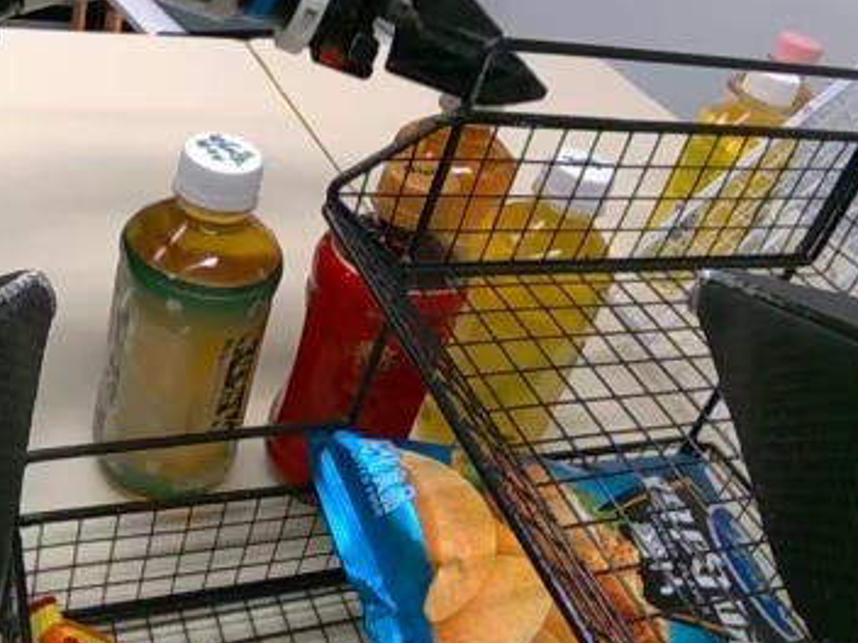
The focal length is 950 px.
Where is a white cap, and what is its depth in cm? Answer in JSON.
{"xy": [218, 179], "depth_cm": 31.7}
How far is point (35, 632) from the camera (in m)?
0.280
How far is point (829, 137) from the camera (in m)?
0.328
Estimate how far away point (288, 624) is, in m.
0.348
